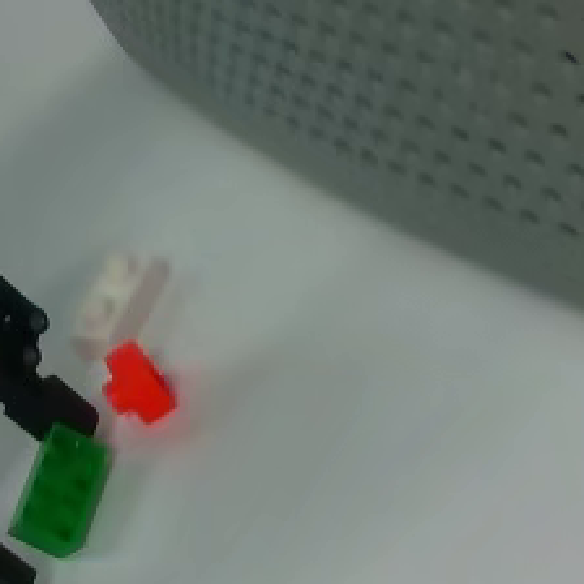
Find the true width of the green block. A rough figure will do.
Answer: About 2 cm
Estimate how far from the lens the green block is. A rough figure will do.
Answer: About 40 cm
